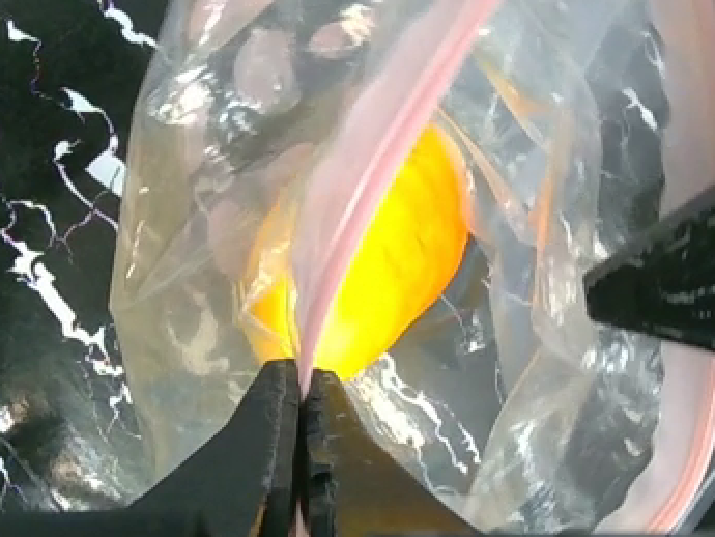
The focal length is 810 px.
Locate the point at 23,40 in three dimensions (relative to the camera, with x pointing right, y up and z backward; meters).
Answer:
(-0.126, 0.086, -0.299)

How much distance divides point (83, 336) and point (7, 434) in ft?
0.140

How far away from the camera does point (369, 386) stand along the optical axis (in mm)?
342

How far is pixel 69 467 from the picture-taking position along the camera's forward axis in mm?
278

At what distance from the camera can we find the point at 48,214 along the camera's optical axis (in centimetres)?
29.1

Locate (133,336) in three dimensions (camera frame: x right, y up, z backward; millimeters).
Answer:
(-84, -26, -297)

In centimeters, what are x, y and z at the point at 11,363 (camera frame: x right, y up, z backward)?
(-12.1, -3.3, -27.5)

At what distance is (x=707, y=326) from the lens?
0.154m

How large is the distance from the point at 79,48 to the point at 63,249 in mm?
80

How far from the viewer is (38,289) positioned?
28.5cm

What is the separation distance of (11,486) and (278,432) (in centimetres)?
20.1

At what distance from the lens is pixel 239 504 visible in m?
0.081

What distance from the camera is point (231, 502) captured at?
0.082 metres

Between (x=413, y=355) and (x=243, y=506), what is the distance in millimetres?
278

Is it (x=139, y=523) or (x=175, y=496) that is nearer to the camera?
(x=139, y=523)

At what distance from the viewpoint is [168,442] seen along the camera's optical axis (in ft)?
0.970

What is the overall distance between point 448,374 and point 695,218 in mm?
228

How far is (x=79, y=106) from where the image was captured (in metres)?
0.305

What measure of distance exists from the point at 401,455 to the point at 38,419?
5.87 inches
